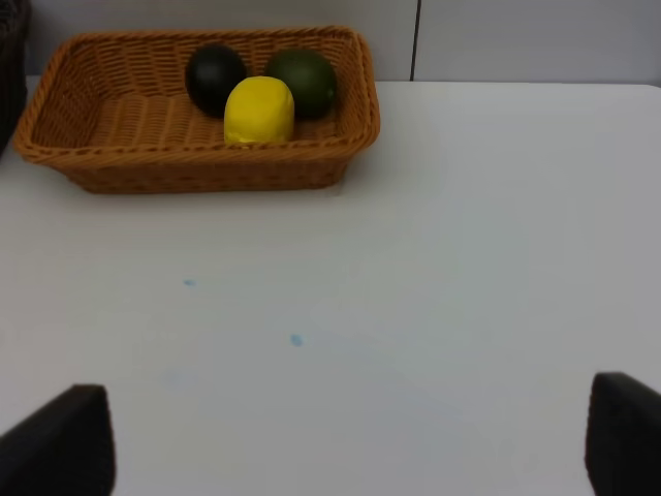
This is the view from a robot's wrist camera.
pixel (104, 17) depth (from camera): 24.9 in
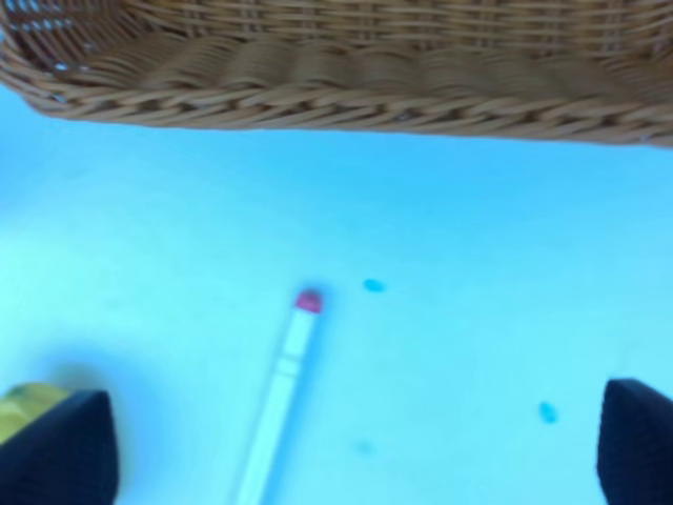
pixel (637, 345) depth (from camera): 12.4 in
